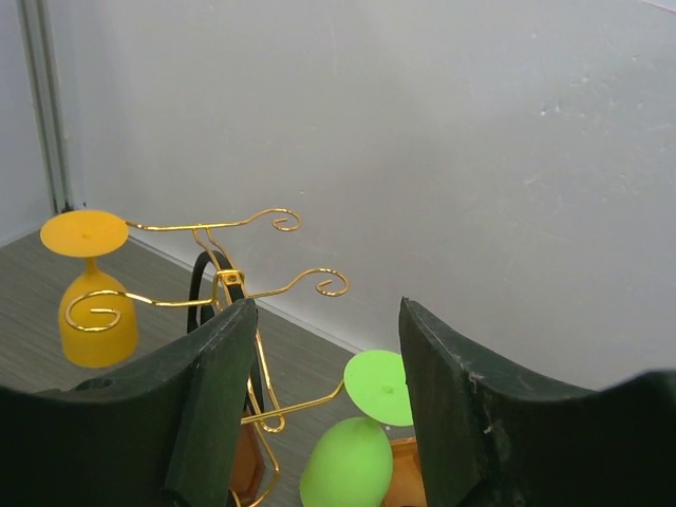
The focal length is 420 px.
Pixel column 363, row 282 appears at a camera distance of 68 cm.
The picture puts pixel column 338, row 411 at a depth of 62 cm.
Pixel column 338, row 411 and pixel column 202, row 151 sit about 46 cm from each other.
